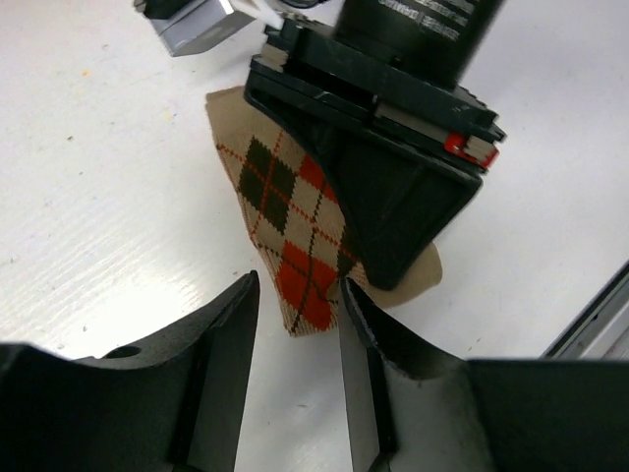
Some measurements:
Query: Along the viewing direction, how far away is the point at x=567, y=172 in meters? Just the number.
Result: 0.263
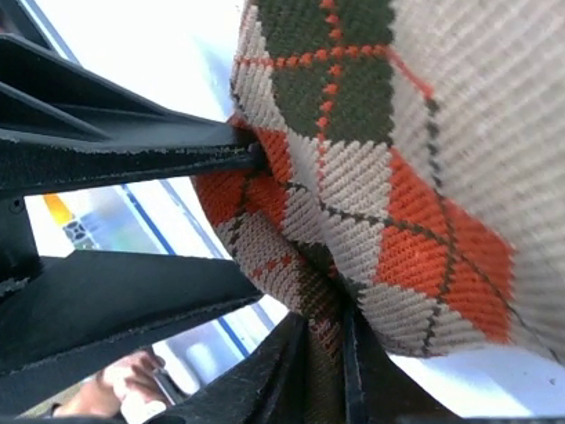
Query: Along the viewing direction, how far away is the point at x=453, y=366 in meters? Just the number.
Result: 0.141
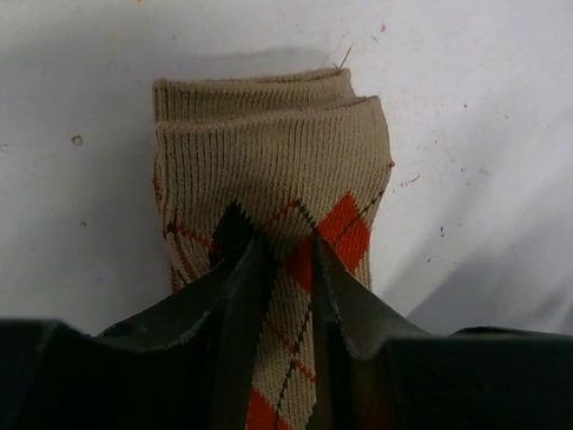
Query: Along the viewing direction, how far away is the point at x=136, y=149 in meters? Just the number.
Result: 0.134
